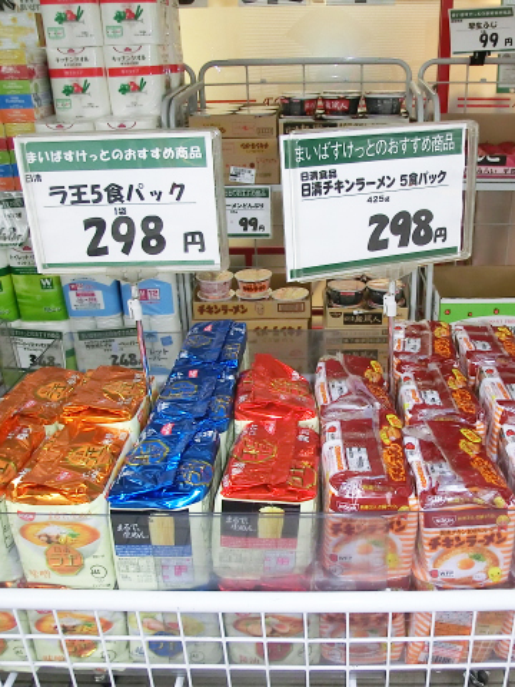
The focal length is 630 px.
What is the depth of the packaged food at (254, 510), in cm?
92.9
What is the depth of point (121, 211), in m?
0.986
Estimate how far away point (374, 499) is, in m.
0.804
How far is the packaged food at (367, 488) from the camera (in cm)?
86.0
